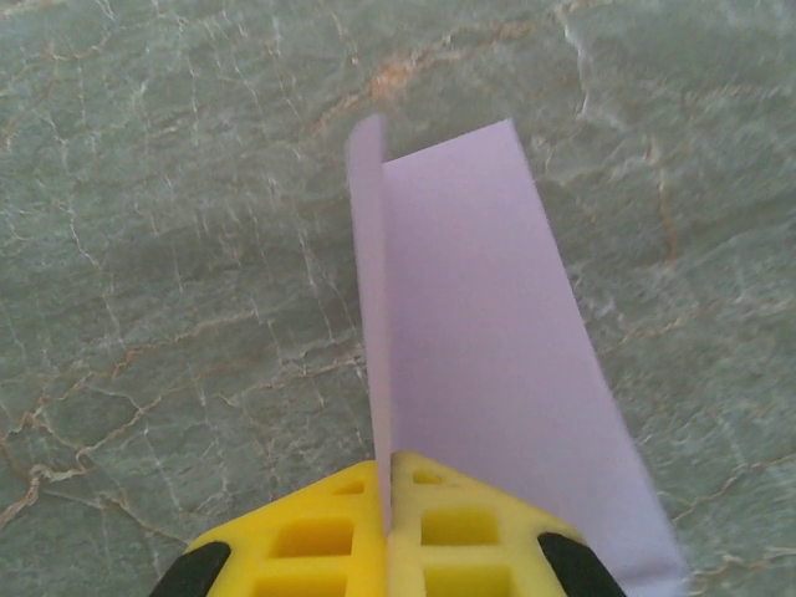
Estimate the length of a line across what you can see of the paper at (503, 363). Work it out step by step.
Physical size ≈ 6.2 cm
Edges: (373, 415), (585, 332)
Apparent size = √((585 − 373)² + (415 − 332)²) = 228 px
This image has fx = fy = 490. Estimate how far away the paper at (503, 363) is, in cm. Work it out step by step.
Depth = focal length × physical size ÷ apparent size = 490 × 6.2 ÷ 228 = 13.3 cm
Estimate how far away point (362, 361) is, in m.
0.13
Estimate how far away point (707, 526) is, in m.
0.12
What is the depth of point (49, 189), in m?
0.15
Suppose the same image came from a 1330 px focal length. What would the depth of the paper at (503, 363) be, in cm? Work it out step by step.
Depth = focal length × physical size ÷ apparent size = 1330 × 6.2 ÷ 228 = 36.2 cm
